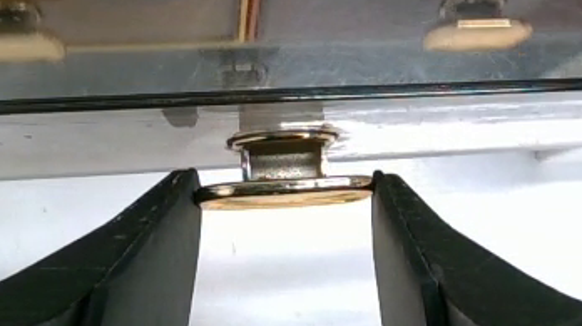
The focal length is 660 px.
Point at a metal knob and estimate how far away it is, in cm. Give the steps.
Position in the image: (283, 159)
Edge pixels: (280, 131), (284, 206)
Size in pixels = sqrt((284 - 280)^2 + (206 - 131)^2) = 75 px
Physical size: about 1.6 cm
Distance = focal length * physical size / size in pixels = 660 * 1.6 / 75 = 14.1 cm
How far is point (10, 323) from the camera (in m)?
0.067
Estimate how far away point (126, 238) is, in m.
0.101
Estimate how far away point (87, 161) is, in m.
0.150
